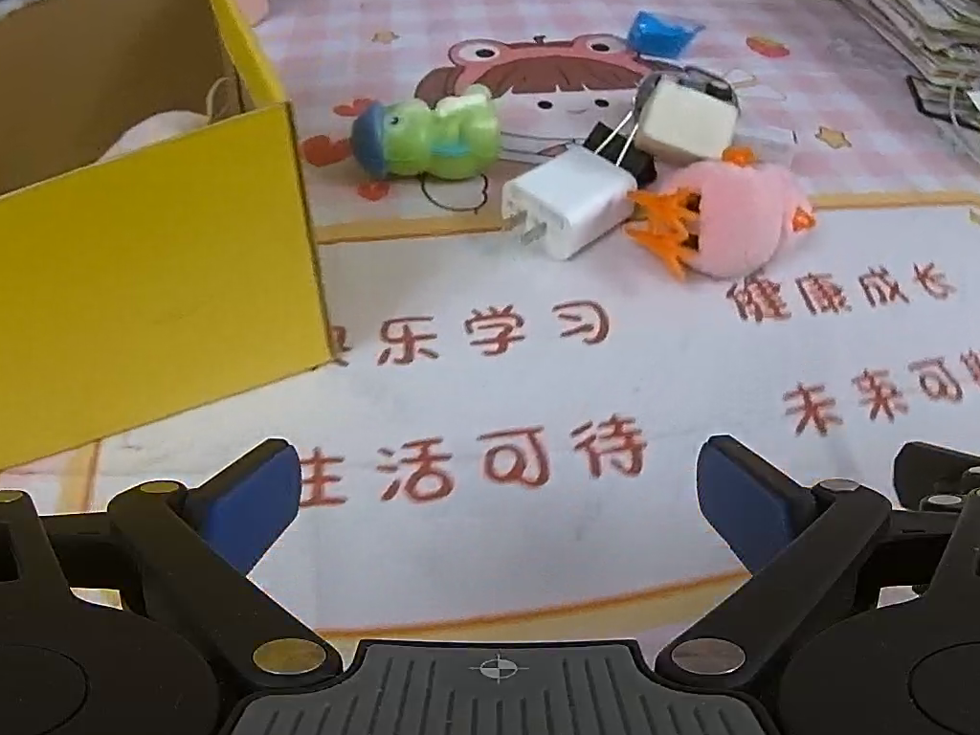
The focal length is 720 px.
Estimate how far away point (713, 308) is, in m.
0.314
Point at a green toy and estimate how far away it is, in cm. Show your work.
Pixel: (448, 139)
Endpoints: (353, 153), (498, 127)
Size in pixels = sqrt((498 - 353)^2 + (153 - 127)^2) = 147 px
Physical size ≈ 7.5 cm
Distance = focal length * physical size / size in pixels = 720 * 7.5 / 147 = 36.7 cm
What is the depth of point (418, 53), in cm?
49.2
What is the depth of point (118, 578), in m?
0.082
